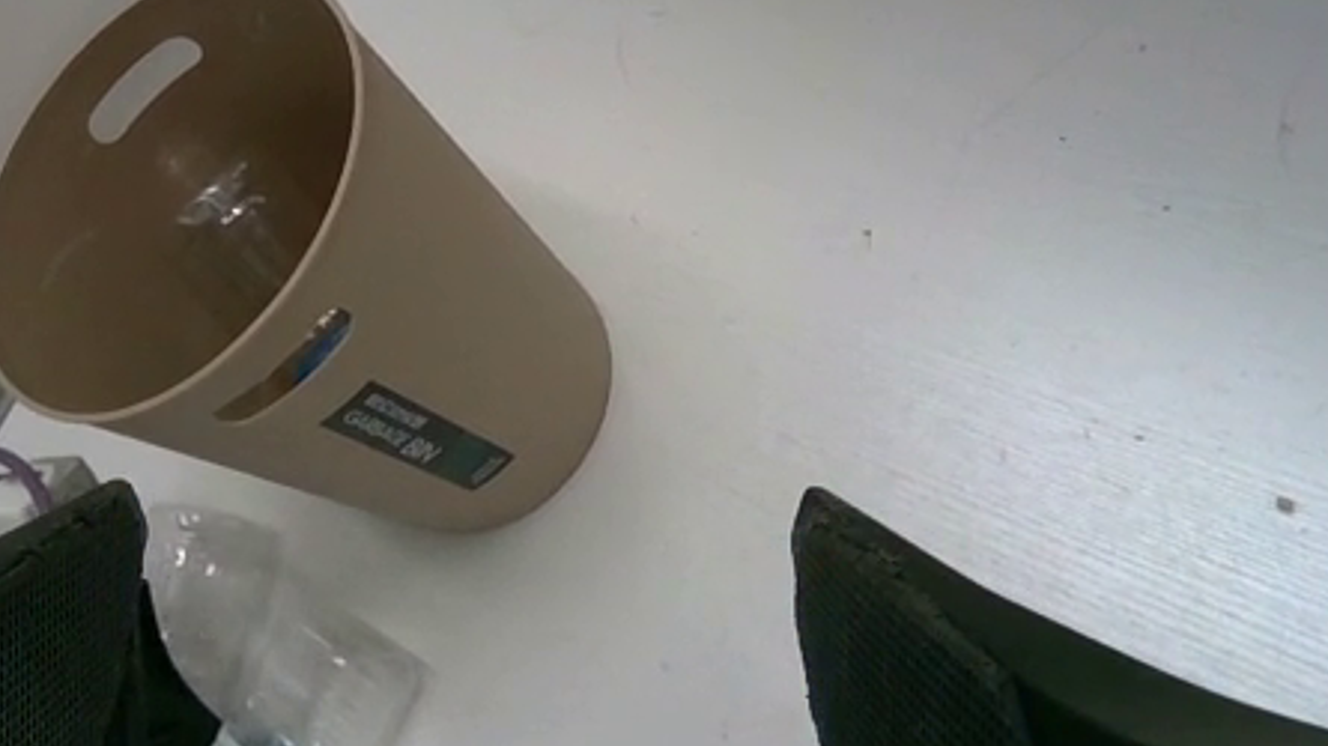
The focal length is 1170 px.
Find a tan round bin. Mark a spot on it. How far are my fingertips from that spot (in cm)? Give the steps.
Where the fingertips would meet: pixel (464, 511), depth ≈ 14.9 cm
Tan round bin: pixel (443, 392), depth ≈ 47.4 cm
Ahead = object depth - fingertip depth = 47.4 - 14.9 = 32.5 cm
Right of the fingertips ≈ -2.2 cm
Down from the fingertips ≈ -1.2 cm
Total distance = sqrt(ahead^2 + right^2 + down^2) = sqrt(32.5^2 + (-2.2)^2 + (-1.2)^2) = 32.6 cm
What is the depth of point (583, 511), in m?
0.58
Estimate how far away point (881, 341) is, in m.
0.54
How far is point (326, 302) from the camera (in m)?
0.40
